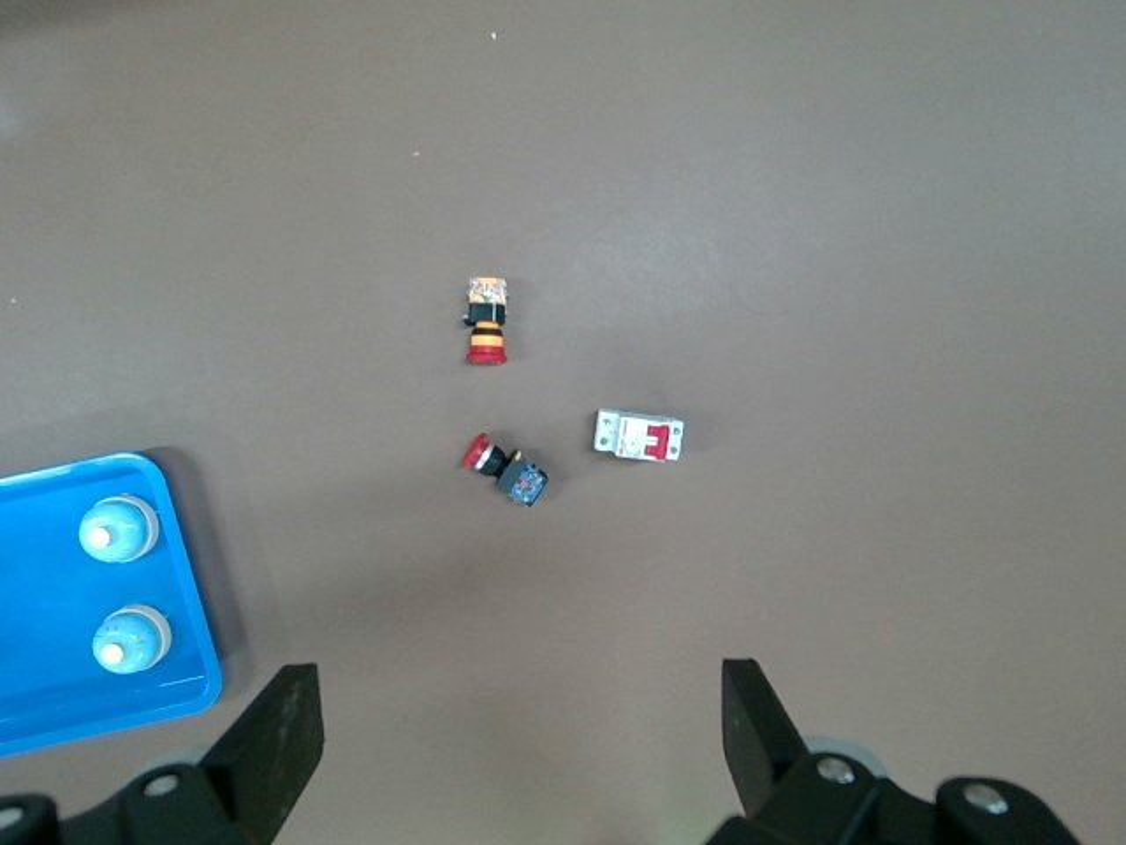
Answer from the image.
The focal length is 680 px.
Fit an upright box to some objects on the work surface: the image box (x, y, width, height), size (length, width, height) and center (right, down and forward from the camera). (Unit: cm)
small toy figure: [593, 408, 91, 55]; [7.4, 3.9, 6.6]; [6.7, 1.0, 62.6] cm

